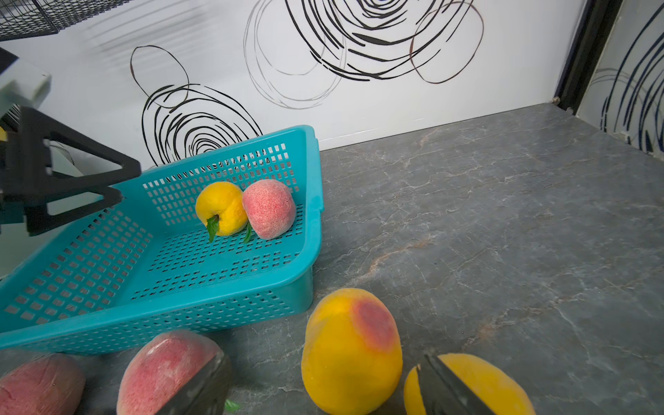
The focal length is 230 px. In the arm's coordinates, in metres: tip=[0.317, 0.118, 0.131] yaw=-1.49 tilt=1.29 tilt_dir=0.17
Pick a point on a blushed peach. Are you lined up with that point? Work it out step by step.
Blushed peach: at (352, 348)
Where the gripper would land, going straight down: (360, 382)
Offset right in the picture ≈ -0.002 m
Offset up in the picture ≈ 0.015 m
Picture right, in the arm's axes = (cos(yaw), sin(yaw)) = (cos(-1.49), sin(-1.49)) = (0.081, -0.997)
Picture up, in the arm's axes = (-sin(yaw), cos(yaw)) = (0.997, 0.081)
Move = offset right * picture right + offset up * picture up = -0.002 * (0.081, -0.997) + 0.015 * (0.997, 0.081) = (0.015, 0.003) m
Target = tip + move = (0.317, 0.118) + (0.015, 0.003) = (0.332, 0.121) m
Length of the move = sqrt(0.015^2 + 0.003^2) = 0.015 m
Lined up (within 0.02 m)? 0.015 < 0.02, so yes
